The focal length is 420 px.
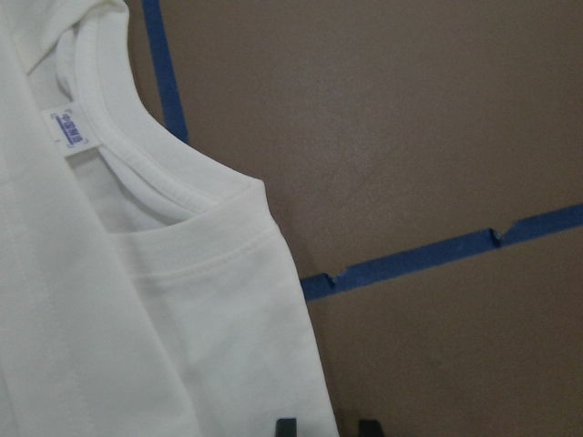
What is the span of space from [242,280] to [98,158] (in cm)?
9.4

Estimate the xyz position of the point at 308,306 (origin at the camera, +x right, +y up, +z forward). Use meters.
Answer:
(0.006, -0.036, 0.172)

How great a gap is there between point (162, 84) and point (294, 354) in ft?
0.505

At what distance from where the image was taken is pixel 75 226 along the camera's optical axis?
0.591ft

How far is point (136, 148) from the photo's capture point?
0.203 metres

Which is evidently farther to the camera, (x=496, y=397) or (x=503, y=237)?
(x=503, y=237)

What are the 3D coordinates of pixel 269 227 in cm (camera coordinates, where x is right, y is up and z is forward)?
(-1.0, -0.4, 18.3)

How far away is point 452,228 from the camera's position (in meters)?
0.185

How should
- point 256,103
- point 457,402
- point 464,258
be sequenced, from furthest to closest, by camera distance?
point 256,103
point 464,258
point 457,402

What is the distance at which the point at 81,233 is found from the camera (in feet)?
0.587

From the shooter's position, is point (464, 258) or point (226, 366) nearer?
point (226, 366)

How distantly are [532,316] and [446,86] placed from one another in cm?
12.1

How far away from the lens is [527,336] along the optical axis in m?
0.165

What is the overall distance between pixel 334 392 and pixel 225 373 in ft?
0.136

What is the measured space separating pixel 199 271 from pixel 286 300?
39mm

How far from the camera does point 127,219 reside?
0.186 m

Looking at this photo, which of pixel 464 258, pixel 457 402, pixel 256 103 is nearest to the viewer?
pixel 457 402

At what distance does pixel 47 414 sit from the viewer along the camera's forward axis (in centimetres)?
15.1

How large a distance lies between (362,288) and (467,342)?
0.149ft

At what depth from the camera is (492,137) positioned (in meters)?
0.206

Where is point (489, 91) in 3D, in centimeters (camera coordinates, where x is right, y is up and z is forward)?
(10.2, 6.5, 21.9)

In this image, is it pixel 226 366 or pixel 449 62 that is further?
pixel 449 62

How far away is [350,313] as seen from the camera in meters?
0.170
